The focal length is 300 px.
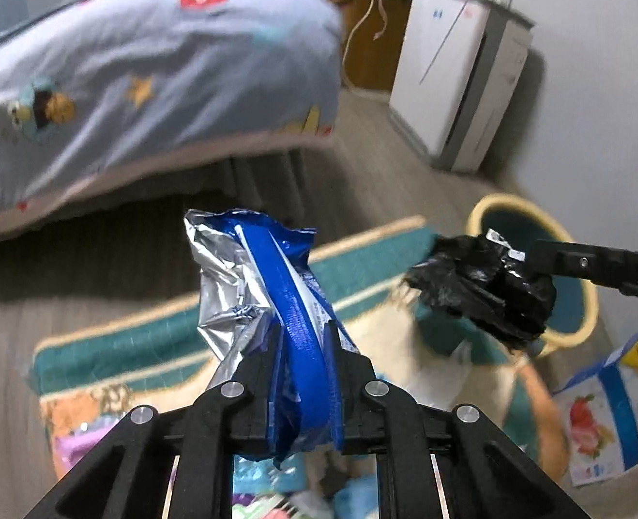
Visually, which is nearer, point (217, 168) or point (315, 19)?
point (315, 19)

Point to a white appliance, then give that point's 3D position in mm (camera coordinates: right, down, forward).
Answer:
[456,79], at (390, -500, 657)

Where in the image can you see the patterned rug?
(127,351)

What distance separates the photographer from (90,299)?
487mm

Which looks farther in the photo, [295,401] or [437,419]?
[295,401]

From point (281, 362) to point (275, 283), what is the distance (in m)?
0.054

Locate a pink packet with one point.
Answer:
(74,443)

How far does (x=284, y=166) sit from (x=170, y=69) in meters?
0.255

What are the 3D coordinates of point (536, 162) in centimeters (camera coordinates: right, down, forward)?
(69.2, -30.4, 72.4)

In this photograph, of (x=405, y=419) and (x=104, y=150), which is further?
(x=104, y=150)

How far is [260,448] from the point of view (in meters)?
0.062

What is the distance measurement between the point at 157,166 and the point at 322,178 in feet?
1.614

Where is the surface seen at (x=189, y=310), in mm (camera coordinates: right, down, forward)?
(-125, 49, 266)

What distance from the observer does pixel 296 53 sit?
11.84 inches

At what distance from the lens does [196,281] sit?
1.819ft

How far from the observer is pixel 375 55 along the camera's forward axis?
1089 millimetres

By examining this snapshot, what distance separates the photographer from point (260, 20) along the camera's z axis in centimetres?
27.8

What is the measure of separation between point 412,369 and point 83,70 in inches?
22.55

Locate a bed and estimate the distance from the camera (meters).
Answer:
[113,84], 0.285 meters

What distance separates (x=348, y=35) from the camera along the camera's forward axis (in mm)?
1027

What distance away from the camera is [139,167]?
0.358 metres
